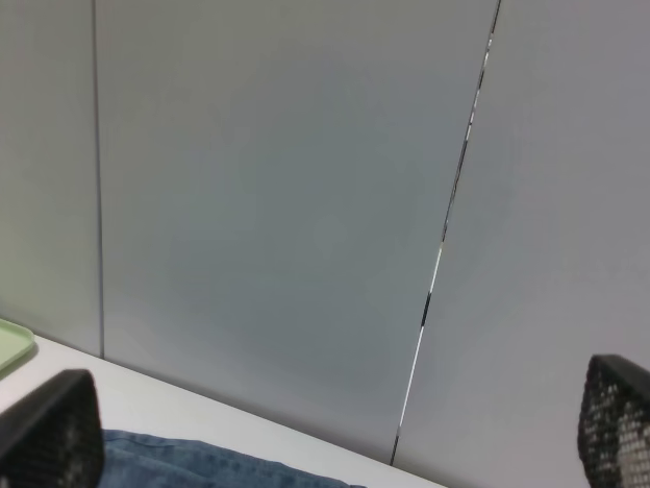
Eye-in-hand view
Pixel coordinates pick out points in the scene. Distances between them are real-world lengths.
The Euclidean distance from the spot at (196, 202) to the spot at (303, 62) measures 20.0 centimeters.
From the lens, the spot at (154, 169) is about 69.0 centimeters away.
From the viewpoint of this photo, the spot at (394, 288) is 64.5 centimeters away.
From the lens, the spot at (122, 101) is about 67.0 centimeters away.
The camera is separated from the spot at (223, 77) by 61.9 centimeters.
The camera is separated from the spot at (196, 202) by 68.9 centimeters.
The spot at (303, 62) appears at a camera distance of 58.5 centimeters.
